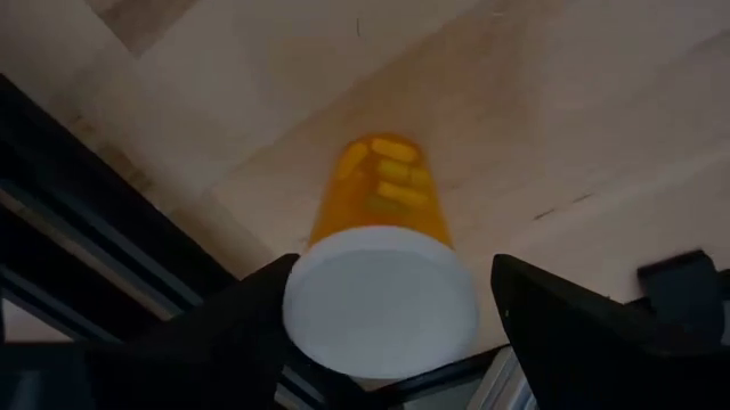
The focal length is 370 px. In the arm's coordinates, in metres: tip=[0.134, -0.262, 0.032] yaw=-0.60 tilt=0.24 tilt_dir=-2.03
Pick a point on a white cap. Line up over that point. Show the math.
White cap: pixel (381, 312)
Spot straight below the gripper: (401, 272)
Gap right in the picture ≈ -0.007 m
Gap up in the picture ≈ 0.011 m (measured in the arm's xy plane; from this camera angle, the point appears below the landing spot)
Picture right, in the arm's axes = (cos(yaw), sin(yaw)) = (cos(-0.60), sin(-0.60)) = (0.825, -0.565)
Picture up, in the arm's axes = (-sin(yaw), cos(yaw)) = (0.565, 0.825)
Move = gap right × picture right + gap up × picture up = -0.007 × (0.825, -0.565) + 0.011 × (0.565, 0.825) = (0.000, 0.013) m
Goal = tip + move = (0.134, -0.262) + (0.000, 0.013) = (0.134, -0.249) m
Length of the move = √(0.000² + 0.013²) = 0.013 m
Lined up already (within 0.02 m)? 0.013 < 0.02, so yes
